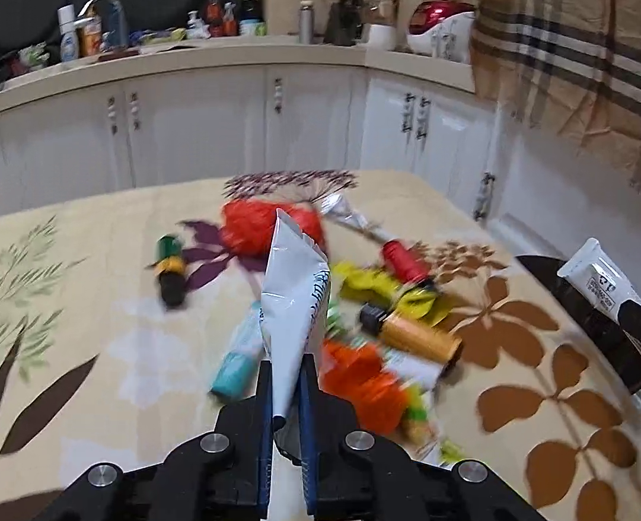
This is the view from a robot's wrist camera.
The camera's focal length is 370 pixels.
what is distance of the surface at [483, 236] to the camera
[inches] Just the number.
Answer: 14.4
How far does the surface at [373, 495] lie from the point of view of this shot? [inches] Just the number.
Answer: 2.4
Judging from the image, how far is the surface at [225, 83] from the surface at [322, 182]? [inches] Just the number.
Answer: 29.4
how far away is the surface at [225, 83] from the camera in this shot
[inches] Just the number.
Answer: 38.8
Depth of the surface at [235, 242] from the viewer? [inches] Just the number.
Answer: 11.9
Which one is more in the foreground, the surface at [322, 182] or the surface at [118, 444]?
Answer: surface at [118, 444]
distance from camera to the surface at [497, 59]? [inches] Just the number.
Answer: 22.7
